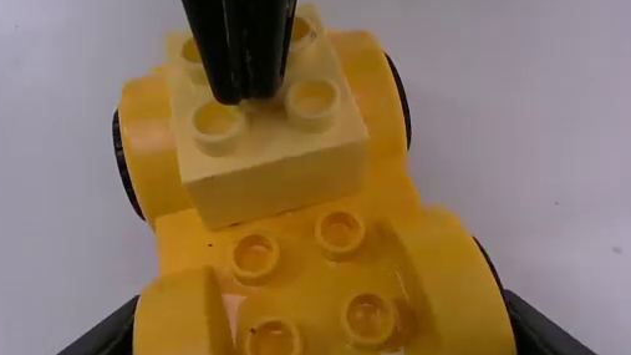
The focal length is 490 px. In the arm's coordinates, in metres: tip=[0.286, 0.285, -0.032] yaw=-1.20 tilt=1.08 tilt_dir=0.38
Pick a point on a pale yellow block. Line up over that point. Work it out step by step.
Pale yellow block: at (276, 176)
Going straight down, the gripper lands at: (326, 321)
Error right in the image ≈ -0.009 m
Error up in the image ≈ 0.019 m
Image right, in the arm's axes = (cos(yaw), sin(yaw)) = (cos(-1.20), sin(-1.20)) = (0.362, -0.932)
Image up, in the arm's axes = (-sin(yaw), cos(yaw)) = (0.932, 0.362)
Move = error right × image right + error up × image up = -0.009 × (0.362, -0.932) + 0.019 × (0.932, 0.362) = (0.014, 0.015) m
Goal = tip + move = (0.286, 0.285) + (0.014, 0.015) = (0.300, 0.300) m
Distance to move = √(0.014² + 0.015²) = 0.021 m
Lined up before the move (within 0.02 m)? 0.021 ≥ 0.02, so no
